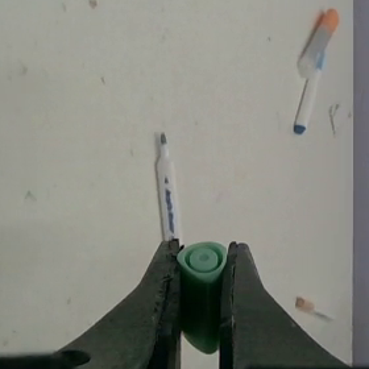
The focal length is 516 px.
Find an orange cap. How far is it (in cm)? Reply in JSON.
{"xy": [328, 20], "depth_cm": 64.7}
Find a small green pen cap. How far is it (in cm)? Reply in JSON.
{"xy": [200, 276], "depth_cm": 12.0}
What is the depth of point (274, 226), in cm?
54.8
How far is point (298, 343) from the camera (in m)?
0.078
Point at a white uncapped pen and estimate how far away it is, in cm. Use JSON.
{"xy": [169, 190], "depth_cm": 38.1}
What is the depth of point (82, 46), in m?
0.311
